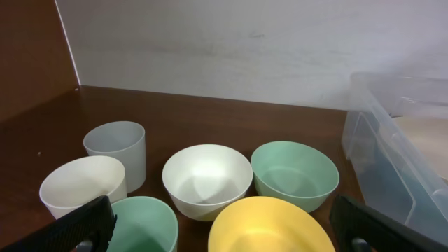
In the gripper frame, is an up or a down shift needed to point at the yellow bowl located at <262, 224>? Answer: down
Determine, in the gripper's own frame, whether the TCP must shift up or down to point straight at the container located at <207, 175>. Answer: down
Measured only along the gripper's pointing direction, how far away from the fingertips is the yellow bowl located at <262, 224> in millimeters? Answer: 118 mm
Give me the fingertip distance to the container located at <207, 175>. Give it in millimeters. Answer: 263 mm
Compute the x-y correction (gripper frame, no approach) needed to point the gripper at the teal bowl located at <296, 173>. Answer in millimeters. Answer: 115 mm right and 158 mm down
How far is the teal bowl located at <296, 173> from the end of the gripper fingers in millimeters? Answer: 299 mm
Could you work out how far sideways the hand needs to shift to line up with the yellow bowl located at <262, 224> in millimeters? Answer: 44 mm right
